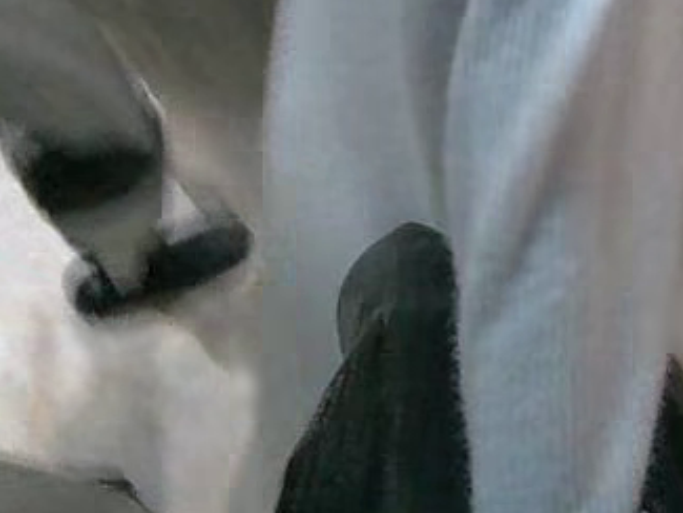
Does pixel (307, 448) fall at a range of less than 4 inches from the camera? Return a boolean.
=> true
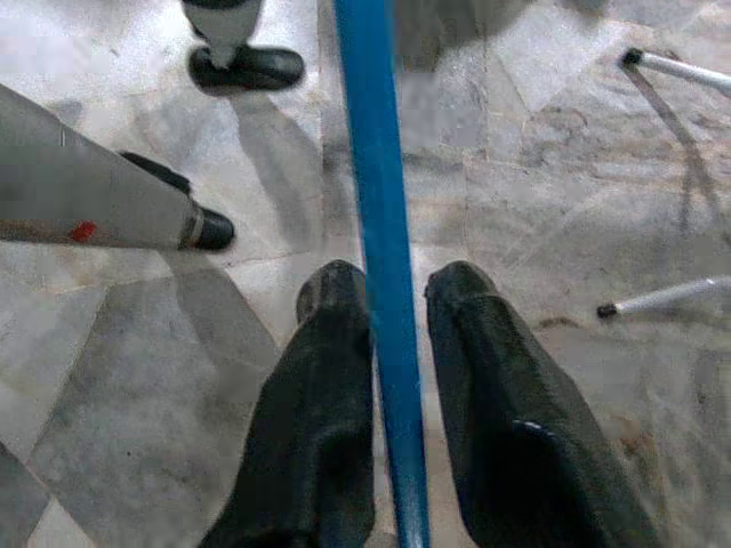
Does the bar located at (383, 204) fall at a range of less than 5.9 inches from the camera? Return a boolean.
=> true
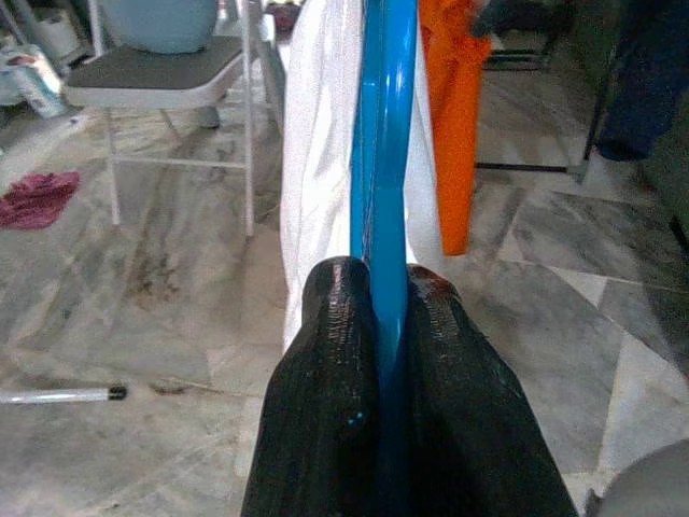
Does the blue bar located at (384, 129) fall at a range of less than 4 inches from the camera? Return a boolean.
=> true
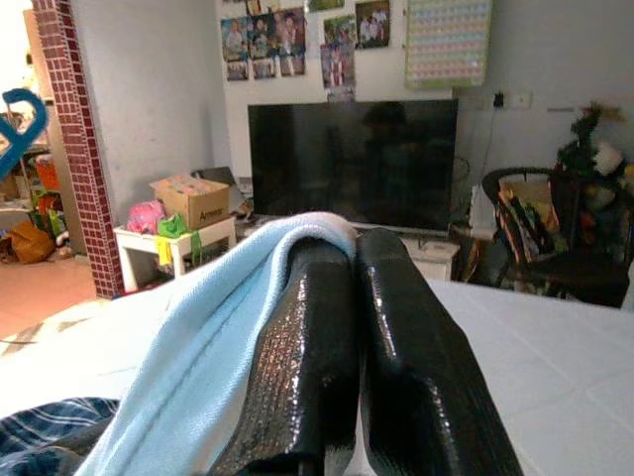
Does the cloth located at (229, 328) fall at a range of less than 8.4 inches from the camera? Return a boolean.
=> true
